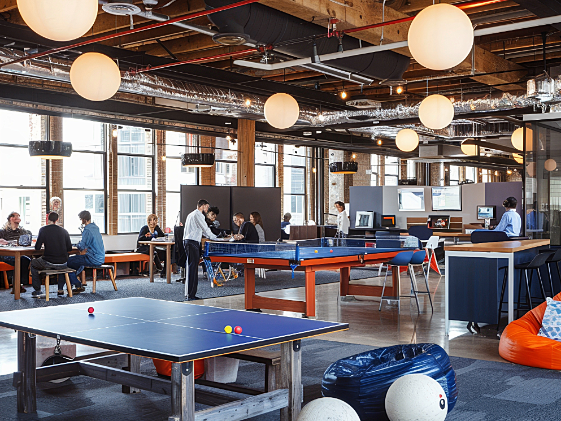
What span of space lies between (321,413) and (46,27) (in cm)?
267

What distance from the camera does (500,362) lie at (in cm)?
604

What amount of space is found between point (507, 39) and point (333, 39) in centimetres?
350

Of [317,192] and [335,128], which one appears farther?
[317,192]

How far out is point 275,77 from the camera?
1239cm

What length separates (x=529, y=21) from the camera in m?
6.45

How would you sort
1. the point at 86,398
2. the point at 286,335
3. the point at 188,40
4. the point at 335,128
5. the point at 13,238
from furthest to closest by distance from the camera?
the point at 335,128 → the point at 13,238 → the point at 188,40 → the point at 86,398 → the point at 286,335

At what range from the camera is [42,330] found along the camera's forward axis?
3.82 meters

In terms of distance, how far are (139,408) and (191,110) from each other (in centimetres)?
809

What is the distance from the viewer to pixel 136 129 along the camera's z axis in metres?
16.4

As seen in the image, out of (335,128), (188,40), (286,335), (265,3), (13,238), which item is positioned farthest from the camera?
(335,128)

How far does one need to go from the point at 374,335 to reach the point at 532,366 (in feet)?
5.85

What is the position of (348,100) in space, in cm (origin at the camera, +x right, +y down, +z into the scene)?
(136, -220, 1296)

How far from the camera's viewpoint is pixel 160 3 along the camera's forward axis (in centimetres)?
811

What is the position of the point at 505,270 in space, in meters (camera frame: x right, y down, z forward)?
(2.50, 0.67, 7.24)

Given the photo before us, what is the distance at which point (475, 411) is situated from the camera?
14.8ft

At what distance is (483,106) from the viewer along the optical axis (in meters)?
11.9

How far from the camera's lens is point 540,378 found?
546cm

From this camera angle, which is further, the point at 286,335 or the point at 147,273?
the point at 147,273

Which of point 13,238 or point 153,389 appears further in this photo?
point 13,238

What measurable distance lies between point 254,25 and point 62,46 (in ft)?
9.48

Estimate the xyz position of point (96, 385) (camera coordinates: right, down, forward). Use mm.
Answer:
(-1507, 1433, 5251)

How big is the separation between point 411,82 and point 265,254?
524 cm
